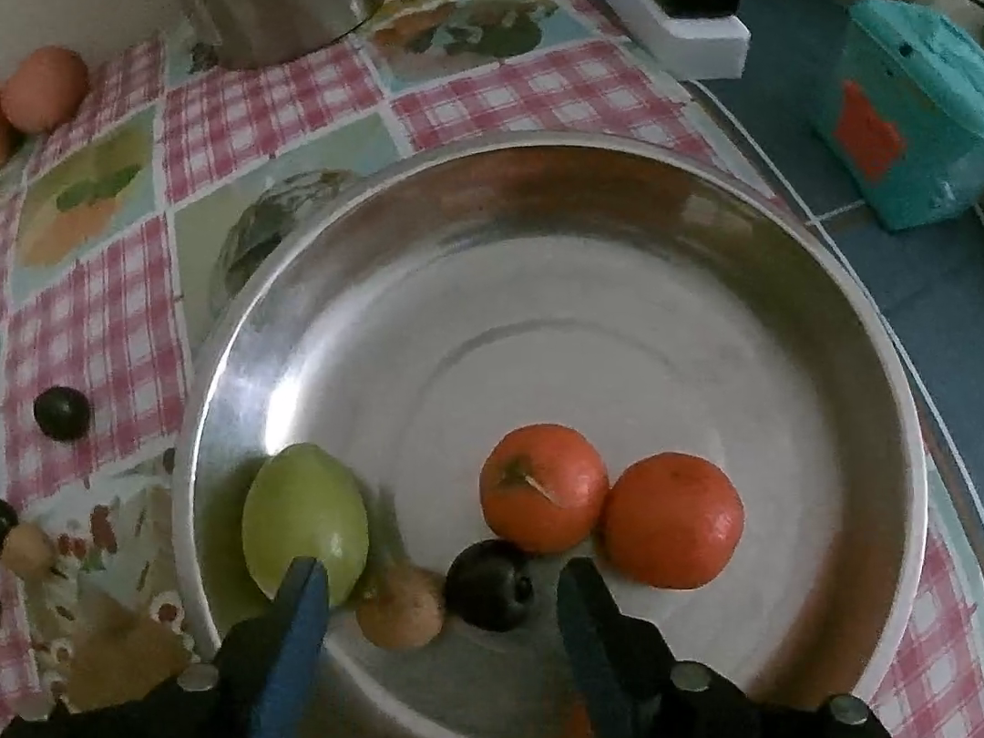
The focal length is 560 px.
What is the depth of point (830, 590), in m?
0.136
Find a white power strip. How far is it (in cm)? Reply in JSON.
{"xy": [670, 22], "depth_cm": 19.8}
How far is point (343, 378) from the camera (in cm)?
19.5
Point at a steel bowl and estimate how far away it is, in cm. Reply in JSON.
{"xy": [533, 168], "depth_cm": 18.1}
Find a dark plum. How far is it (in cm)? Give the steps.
Location: (489, 587)
Edges: (445, 578), (534, 591)
Size in pixels = √((534 − 445)² + (591 − 578)²) = 90 px
Real size ≈ 2.5 cm
Distance from the camera = focal length × real size ÷ size in pixels = 560 × 2.5 ÷ 90 = 15.6 cm
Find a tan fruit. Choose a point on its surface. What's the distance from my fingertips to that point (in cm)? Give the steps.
Where the fingertips would meet: pixel (443, 582), depth ≈ 12.9 cm
Tan fruit: pixel (403, 609), depth ≈ 14.9 cm
Forward = object depth − fingertip depth = 14.9 − 12.9 = 2.0 cm
Right of the fingertips ≈ -1.1 cm
Down from the fingertips ≈ 1.4 cm
Straight-line distance = √(forward² + right² + down²) = √(2.0² + (-1.1)² + 1.4²) = 2.7 cm
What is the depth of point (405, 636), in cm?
15.0
